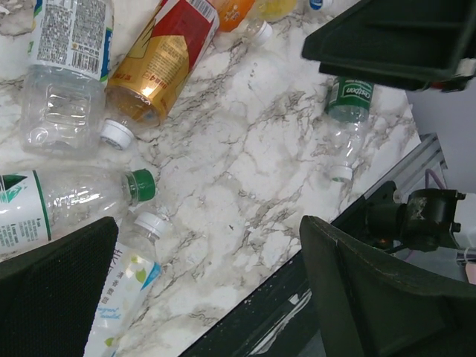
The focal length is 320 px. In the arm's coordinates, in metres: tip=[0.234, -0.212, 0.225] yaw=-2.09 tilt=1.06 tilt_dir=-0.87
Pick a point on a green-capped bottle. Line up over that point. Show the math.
Green-capped bottle: pixel (348, 102)
Going straight down, the gripper lands at: (102, 216)
Offset right in the image ~ 0.346 m
Offset up in the image ~ 0.171 m
Image right, in the arm's axes = (cos(yaw), sin(yaw)) = (cos(-2.09), sin(-2.09)) = (-0.496, -0.868)
Image up, in the arm's axes = (-sin(yaw), cos(yaw)) = (0.868, -0.496)
Move = offset right * image right + offset up * image up = 0.346 * (-0.496, -0.868) + 0.171 * (0.868, -0.496) = (-0.023, -0.385) m
Goal = tip + move = (0.234, -0.212) + (-0.023, -0.385) = (0.211, -0.597) m
Length of the move = sqrt((-0.023)**2 + (-0.385)**2) = 0.386 m
Already lined up (within 0.02 m)? 0.386 >= 0.02, so no
